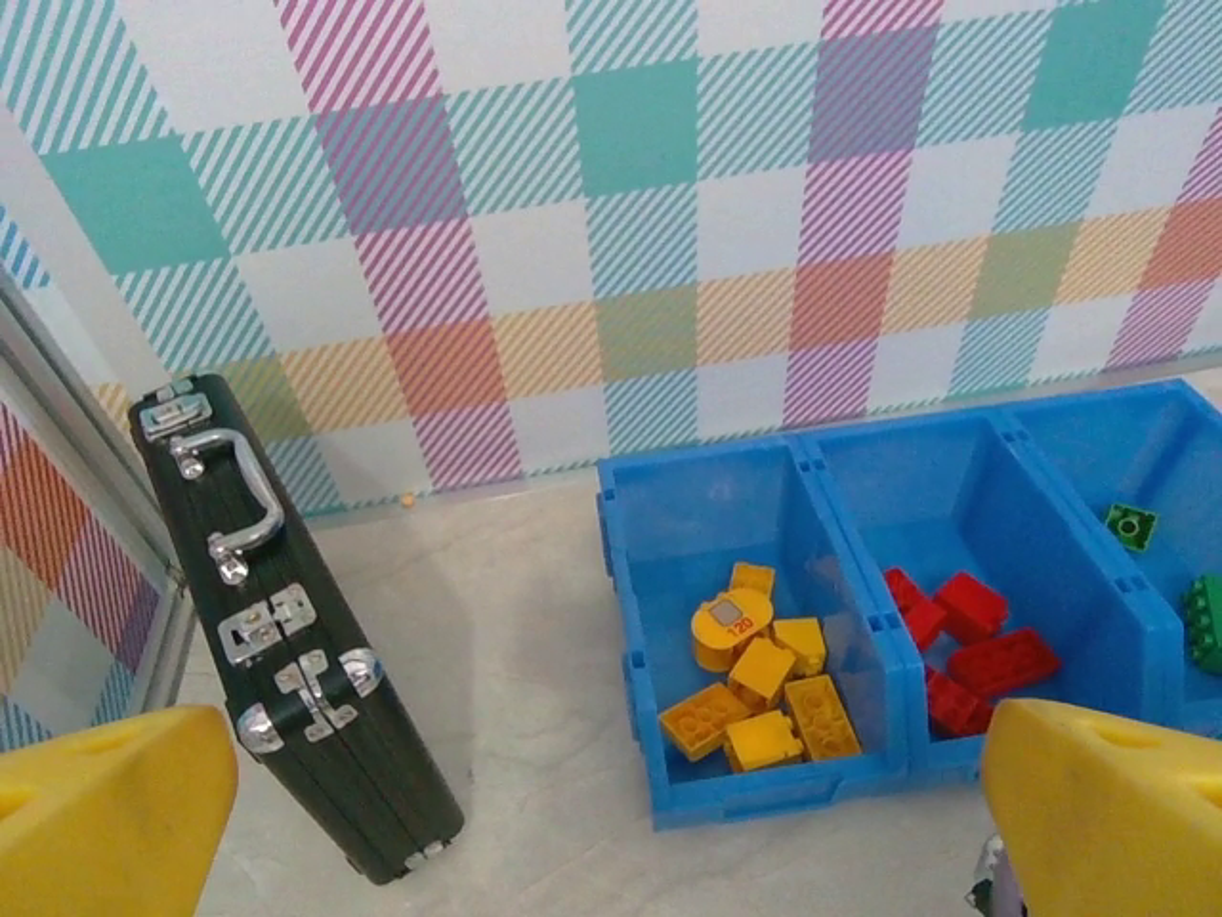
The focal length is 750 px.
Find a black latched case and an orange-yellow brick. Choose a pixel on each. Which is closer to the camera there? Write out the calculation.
Black latched case: at (312, 702), depth: about 32.1 cm
Orange-yellow brick: at (697, 721), depth: about 49.6 cm
Depths: 32.1 < 49.6
Answer: black latched case
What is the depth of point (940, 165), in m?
0.597
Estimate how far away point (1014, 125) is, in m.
0.584
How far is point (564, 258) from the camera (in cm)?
59.4
